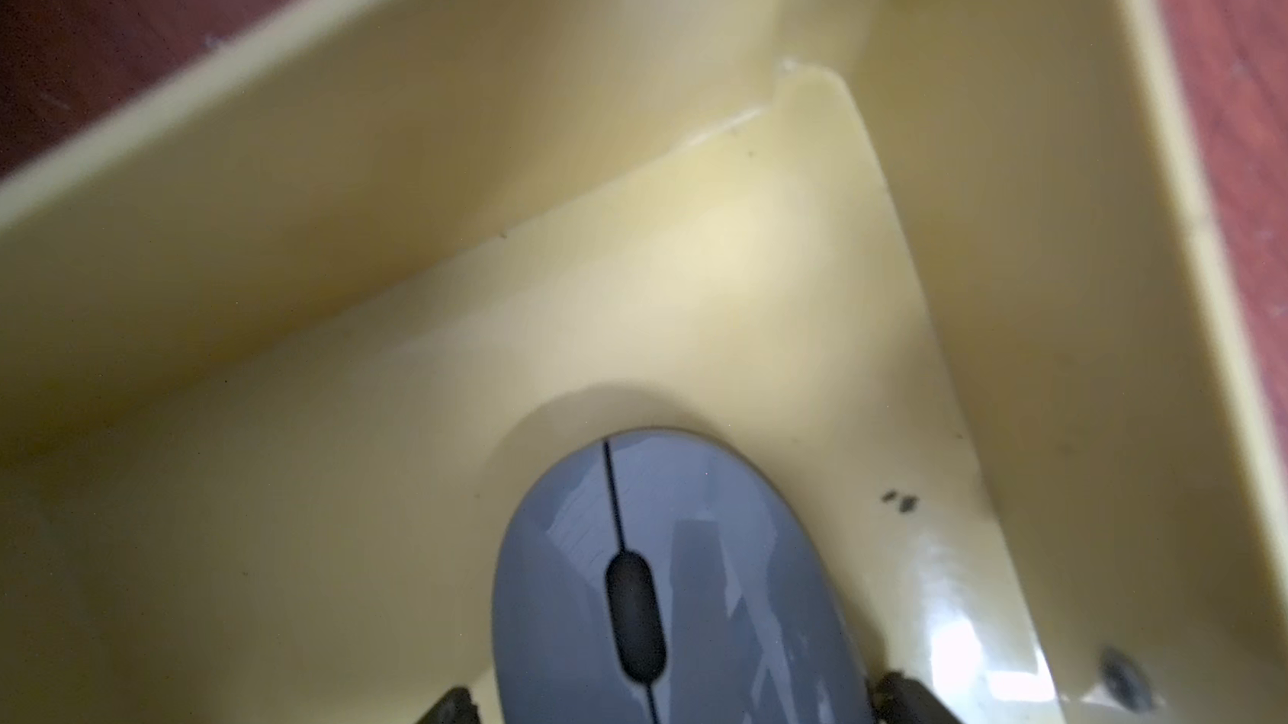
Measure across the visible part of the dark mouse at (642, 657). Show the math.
Physical size ≈ 6.0 cm
Endpoints: (498, 680), (843, 627)
Size in the image = √((843 − 498)² + (680 − 627)²) = 349 px
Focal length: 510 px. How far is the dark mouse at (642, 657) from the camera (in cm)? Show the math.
Depth = focal length × physical size / size in the image = 510 × 6.0 / 349 = 8.8 cm
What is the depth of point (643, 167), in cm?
10.2
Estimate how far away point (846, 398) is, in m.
0.101
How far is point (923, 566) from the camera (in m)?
0.103
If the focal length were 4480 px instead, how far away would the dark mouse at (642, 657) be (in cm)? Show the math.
Depth = focal length × physical size / size in the image = 4480 × 6.0 / 349 = 77.0 cm
